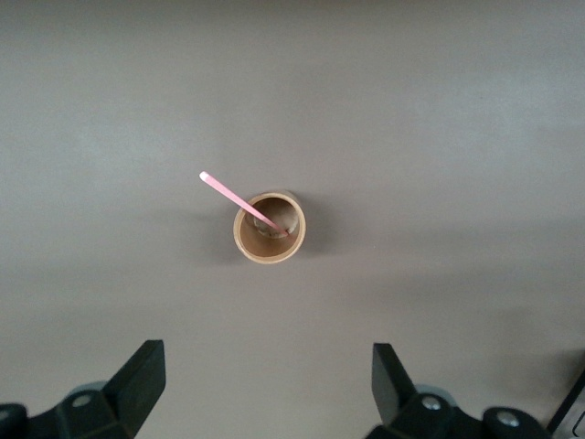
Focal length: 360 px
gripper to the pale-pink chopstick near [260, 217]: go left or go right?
Left.
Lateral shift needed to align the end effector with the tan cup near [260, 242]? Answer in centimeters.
3.1 centimeters to the left.
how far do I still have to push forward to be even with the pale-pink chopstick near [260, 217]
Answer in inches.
Around 10.2 inches.
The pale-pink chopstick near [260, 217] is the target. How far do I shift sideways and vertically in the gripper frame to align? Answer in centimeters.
2.6 centimeters to the left; 3.5 centimeters up.
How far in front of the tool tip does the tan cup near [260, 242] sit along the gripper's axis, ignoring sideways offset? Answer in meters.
Around 0.307 meters.
